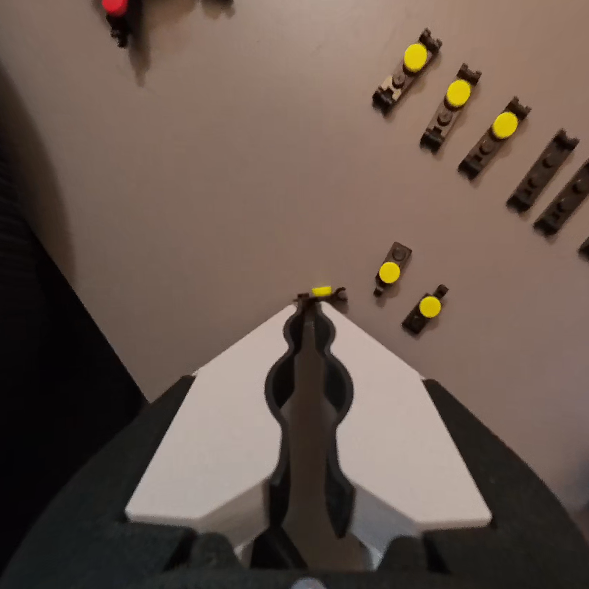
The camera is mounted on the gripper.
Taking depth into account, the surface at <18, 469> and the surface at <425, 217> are 20.3 centimeters apart.
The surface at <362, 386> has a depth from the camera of 9.0 centimeters.
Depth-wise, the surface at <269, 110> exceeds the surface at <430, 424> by 8.5 centimeters.
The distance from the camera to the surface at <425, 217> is 15.4 centimeters.
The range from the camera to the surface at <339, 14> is 15.6 centimeters.
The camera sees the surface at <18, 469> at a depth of 16.5 centimeters.
